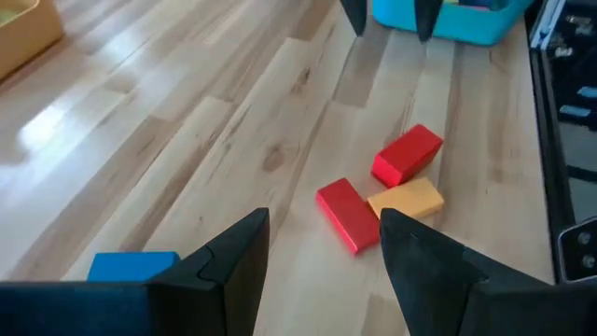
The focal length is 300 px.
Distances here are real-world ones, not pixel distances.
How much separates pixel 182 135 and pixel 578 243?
349mm

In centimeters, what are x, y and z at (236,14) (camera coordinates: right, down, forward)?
(-9.5, -23.2, 44.6)

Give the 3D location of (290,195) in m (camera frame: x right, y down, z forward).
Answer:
(-0.009, 0.022, 0.273)

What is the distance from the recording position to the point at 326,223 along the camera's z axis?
10.14 inches

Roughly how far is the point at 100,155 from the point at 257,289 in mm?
285

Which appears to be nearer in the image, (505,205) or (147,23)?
(505,205)

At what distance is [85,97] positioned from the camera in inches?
13.57

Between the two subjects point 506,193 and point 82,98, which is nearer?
point 506,193

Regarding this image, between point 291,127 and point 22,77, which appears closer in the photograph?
point 291,127

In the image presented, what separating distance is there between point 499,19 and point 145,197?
44.8 centimetres

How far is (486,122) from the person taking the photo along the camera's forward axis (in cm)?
32.5

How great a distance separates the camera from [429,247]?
7.5cm

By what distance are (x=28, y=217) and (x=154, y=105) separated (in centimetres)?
15.4

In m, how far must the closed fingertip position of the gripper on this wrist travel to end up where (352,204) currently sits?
0.145

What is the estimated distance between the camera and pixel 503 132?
1.041 feet

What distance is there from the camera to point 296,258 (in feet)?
0.790

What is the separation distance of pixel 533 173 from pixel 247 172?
0.274m

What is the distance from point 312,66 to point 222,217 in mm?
221

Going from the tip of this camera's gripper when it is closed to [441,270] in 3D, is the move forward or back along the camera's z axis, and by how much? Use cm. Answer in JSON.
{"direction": "back", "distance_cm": 4.1}

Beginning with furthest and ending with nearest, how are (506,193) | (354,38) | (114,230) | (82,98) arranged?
(354,38) → (82,98) → (506,193) → (114,230)

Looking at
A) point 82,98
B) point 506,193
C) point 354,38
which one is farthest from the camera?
point 354,38

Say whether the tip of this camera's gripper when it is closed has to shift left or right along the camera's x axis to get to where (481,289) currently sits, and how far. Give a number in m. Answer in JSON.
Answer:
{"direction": "right", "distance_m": 0.024}

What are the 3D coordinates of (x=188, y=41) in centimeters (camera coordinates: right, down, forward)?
(-15.1, -17.5, 40.7)

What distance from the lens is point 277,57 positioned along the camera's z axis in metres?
0.388

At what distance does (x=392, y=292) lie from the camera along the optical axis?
226mm

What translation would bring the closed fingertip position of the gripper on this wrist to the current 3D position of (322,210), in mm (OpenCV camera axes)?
(9, 16, 155)

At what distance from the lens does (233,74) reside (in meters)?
0.368
